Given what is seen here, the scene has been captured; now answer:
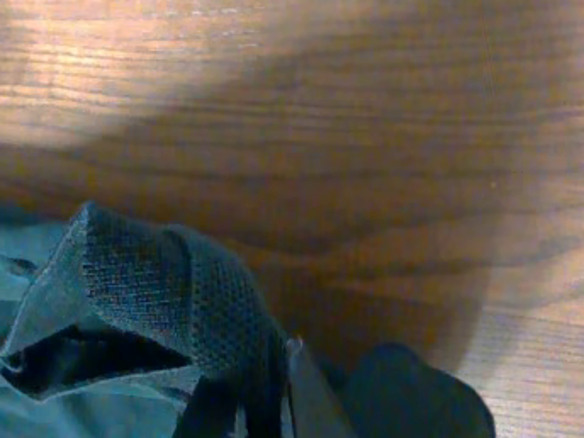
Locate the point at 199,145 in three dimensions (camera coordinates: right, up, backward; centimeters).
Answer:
(-5.0, 4.0, -29.2)

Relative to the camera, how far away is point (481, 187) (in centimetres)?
26.4

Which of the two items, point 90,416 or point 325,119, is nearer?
point 325,119

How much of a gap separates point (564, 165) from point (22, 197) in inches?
11.59

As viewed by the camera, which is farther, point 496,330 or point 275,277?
point 275,277

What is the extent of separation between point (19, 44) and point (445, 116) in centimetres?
24.2

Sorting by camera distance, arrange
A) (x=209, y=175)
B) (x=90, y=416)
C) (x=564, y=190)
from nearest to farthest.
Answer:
(x=564, y=190) → (x=209, y=175) → (x=90, y=416)

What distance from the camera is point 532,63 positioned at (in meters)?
0.25

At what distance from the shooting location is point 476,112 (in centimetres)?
25.9

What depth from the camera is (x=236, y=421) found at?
7.3 centimetres

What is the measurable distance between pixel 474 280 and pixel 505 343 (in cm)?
3.3

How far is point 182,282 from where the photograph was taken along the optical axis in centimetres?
8.9

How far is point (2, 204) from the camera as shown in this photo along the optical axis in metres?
0.32

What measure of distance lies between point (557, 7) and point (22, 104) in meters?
0.29

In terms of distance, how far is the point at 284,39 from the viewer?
27.3 centimetres

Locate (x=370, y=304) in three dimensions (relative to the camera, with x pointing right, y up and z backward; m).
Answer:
(0.040, -0.043, -0.286)

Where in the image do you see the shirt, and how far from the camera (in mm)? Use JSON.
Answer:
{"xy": [180, 304], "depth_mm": 88}

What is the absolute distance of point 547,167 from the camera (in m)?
0.26
